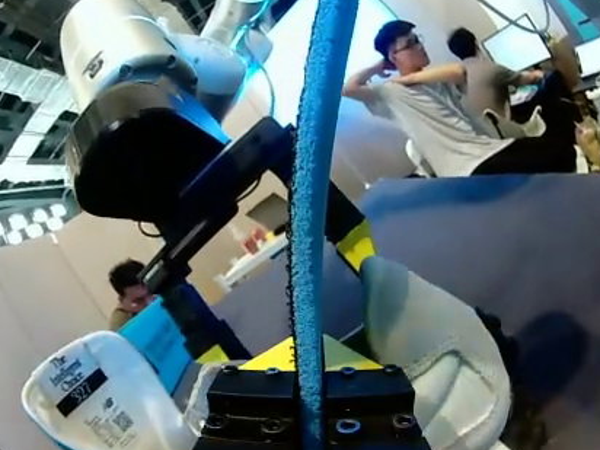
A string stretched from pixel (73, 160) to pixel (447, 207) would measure 453 mm.
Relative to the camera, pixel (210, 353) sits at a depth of 158 mm.
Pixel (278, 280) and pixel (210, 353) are 573 mm apart.
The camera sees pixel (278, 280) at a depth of 728 mm.
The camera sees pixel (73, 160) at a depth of 104 mm.
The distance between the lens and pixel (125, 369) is 136 mm.
